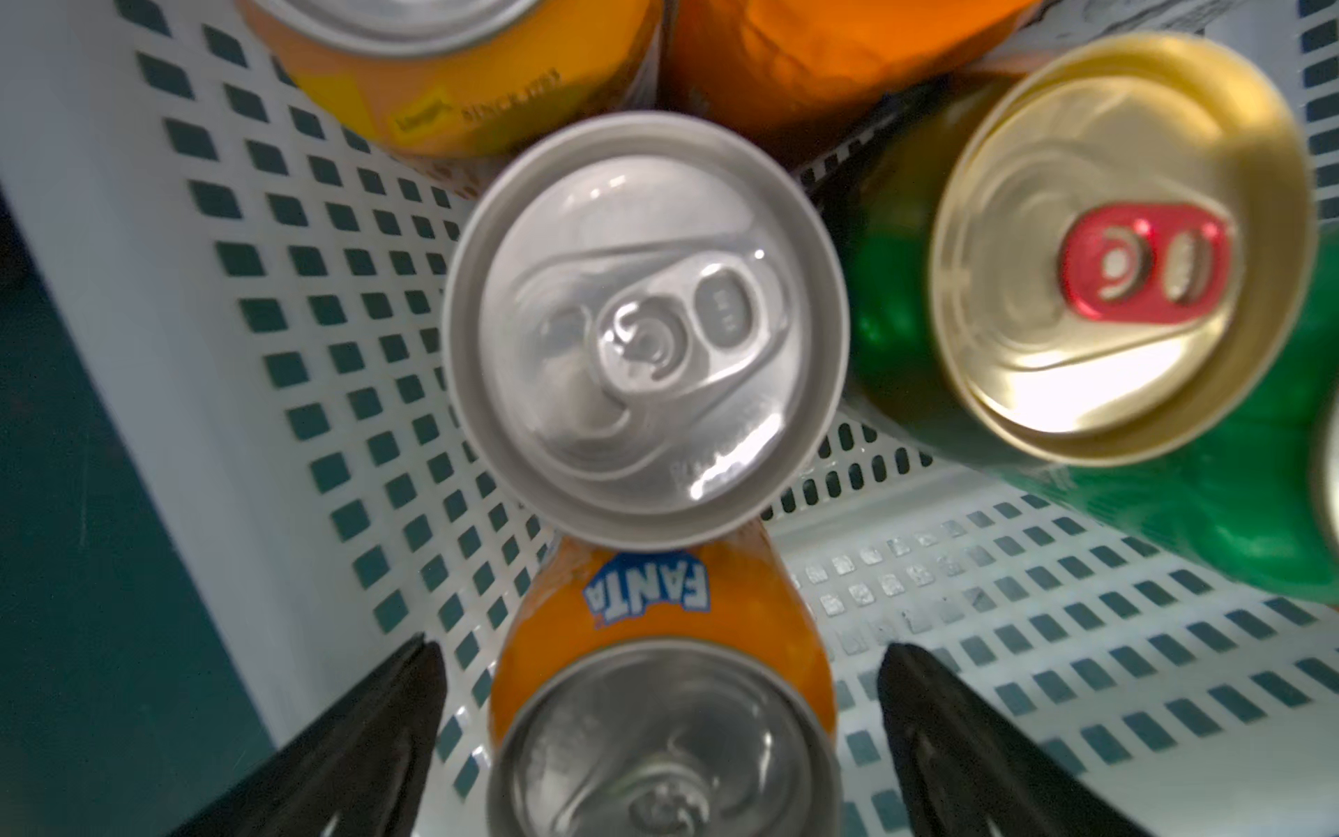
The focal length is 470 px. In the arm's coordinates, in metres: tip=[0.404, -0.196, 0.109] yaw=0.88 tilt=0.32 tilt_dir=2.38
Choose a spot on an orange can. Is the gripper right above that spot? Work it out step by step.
Orange can: at (662, 704)
Spot straight below the gripper: (663, 670)
Error right in the picture ≈ 0.000 m
Error up in the picture ≈ 0.013 m (measured parallel to the ground, though from here the point appears below the landing spot)
Picture right, in the arm's axes = (cos(yaw), sin(yaw)) = (cos(0.88), sin(0.88)) = (0.637, 0.771)
Picture up, in the arm's axes = (-sin(yaw), cos(yaw)) = (-0.771, 0.637)
Move = error right × picture right + error up × picture up = 0.000 × (0.637, 0.771) + 0.013 × (-0.771, 0.637) = (-0.010, 0.008) m
Goal = tip + move = (0.404, -0.196) + (-0.010, 0.008) = (0.394, -0.188) m
Length of the move = √((-0.010)² + 0.008²) = 0.013 m
Lined up (within 0.02 m)? 0.013 < 0.02, so yes
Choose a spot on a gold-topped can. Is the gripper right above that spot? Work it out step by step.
Gold-topped can: at (1076, 231)
Spot straight below the gripper: (663, 670)
Error right in the picture ≈ 0.056 m
Error up in the picture ≈ 0.076 m
Picture right, in the arm's axes = (cos(yaw), sin(yaw)) = (cos(0.88), sin(0.88)) = (0.637, 0.771)
Picture up, in the arm's axes = (-sin(yaw), cos(yaw)) = (-0.771, 0.637)
Move = error right × picture right + error up × picture up = 0.056 × (0.637, 0.771) + 0.076 × (-0.771, 0.637) = (-0.023, 0.092) m
Goal = tip + move = (0.404, -0.196) + (-0.023, 0.092) = (0.381, -0.104) m
Length of the move = √((-0.023)² + 0.092²) = 0.095 m
Lined up (within 0.02 m)? 0.095 ≥ 0.02, so no
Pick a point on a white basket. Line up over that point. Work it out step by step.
White basket: at (913, 536)
Spot straight below the gripper: (663, 670)
Error right in the picture ≈ 0.099 m
Error up in the picture ≈ -0.010 m (measured parallel to the ground, though from here the point appears above the landing spot)
Picture right, in the arm's axes = (cos(yaw), sin(yaw)) = (cos(0.88), sin(0.88)) = (0.637, 0.771)
Picture up, in the arm's axes = (-sin(yaw), cos(yaw)) = (-0.771, 0.637)
Move = error right × picture right + error up × picture up = 0.099 × (0.637, 0.771) + (-0.010) × (-0.771, 0.637) = (0.071, 0.070) m
Goal = tip + move = (0.404, -0.196) + (0.071, 0.070) = (0.475, -0.126) m
Length of the move = √(0.071² + 0.070²) = 0.100 m
Lined up before the move (within 0.02 m)? 0.100 ≥ 0.02, so no
